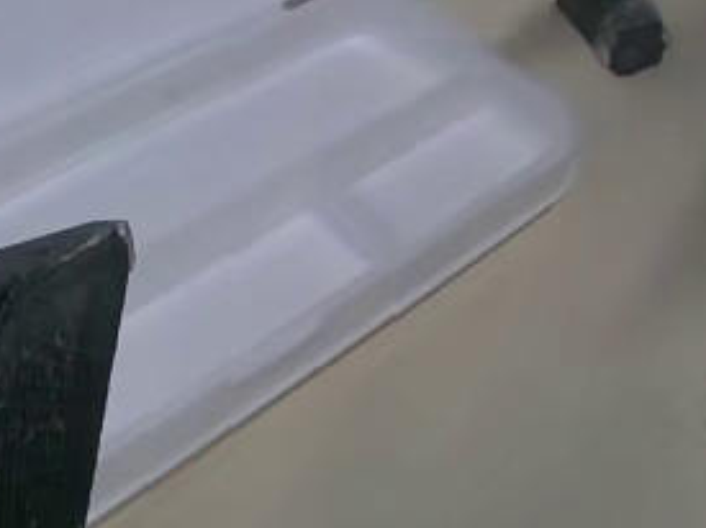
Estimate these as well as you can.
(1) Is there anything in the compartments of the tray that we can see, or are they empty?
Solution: The visible ones are empty.
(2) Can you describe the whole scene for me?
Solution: A white plastic tray with rounded corners and several shallow compartments lies on a plain beige surface. Dark gripper fingers reach in from the left edge and the top right corner. The image is a bit blurry, and the visible compartments have nothing in them.
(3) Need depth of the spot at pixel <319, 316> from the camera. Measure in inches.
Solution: 8.1 in
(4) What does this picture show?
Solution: It shows a close-up of a white divided tray on a beige surface, with the dark tips of a gripper at the edges of the view.
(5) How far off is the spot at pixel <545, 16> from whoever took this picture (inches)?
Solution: 12.0 in
